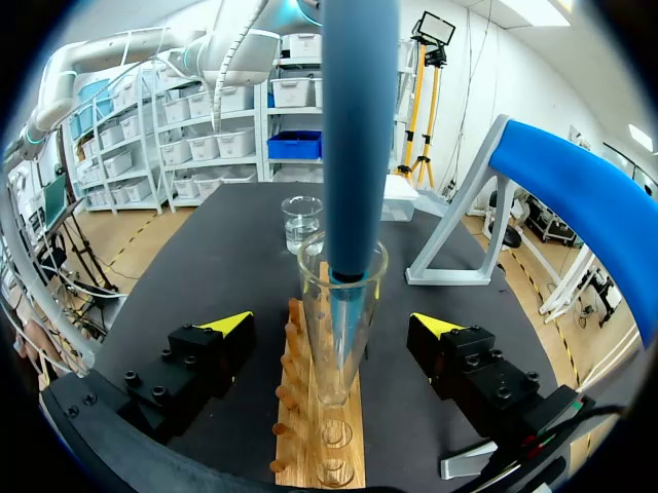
For this photo, is the surface at (476, 258) or the surface at (312, 184) closer to the camera?
A) the surface at (476, 258) B) the surface at (312, 184)
Answer: A) the surface at (476, 258)
How far does the camera sit from the surface at (264, 343)?
A) 22.8 cm B) 13.1 cm
Answer: A) 22.8 cm
Tell which is farther away: the surface at (440, 115) or the surface at (207, 107).
A) the surface at (440, 115) B) the surface at (207, 107)
Answer: A) the surface at (440, 115)
distance from the surface at (207, 107) to the surface at (386, 383)?
A) 142.8 cm B) 211.1 cm C) 65.4 cm D) 96.7 cm
Answer: B) 211.1 cm
Which of the surface at (441, 93) and the surface at (386, 383) is the camera farther from?
A) the surface at (386, 383) B) the surface at (441, 93)
Answer: B) the surface at (441, 93)
What is the true 3D distance from the surface at (312, 184) to the surface at (440, 115)?
A) 1777.1 cm B) 204.4 cm C) 864.3 cm D) 420.3 cm
Answer: B) 204.4 cm
